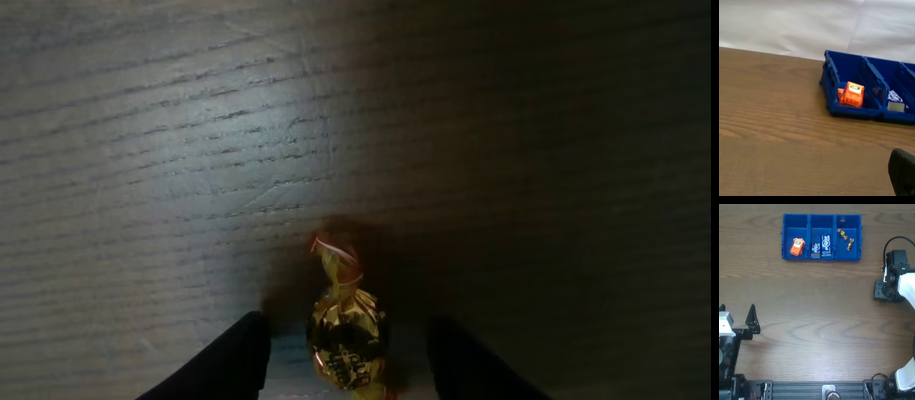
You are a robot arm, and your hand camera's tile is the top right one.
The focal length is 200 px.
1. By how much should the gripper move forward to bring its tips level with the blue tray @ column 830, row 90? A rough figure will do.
29 centimetres.
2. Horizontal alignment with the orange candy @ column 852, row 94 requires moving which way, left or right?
Right.
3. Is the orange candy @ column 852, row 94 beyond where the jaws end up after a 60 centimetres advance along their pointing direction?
No.
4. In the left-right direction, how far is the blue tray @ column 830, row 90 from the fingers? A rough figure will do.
Right 6 centimetres.
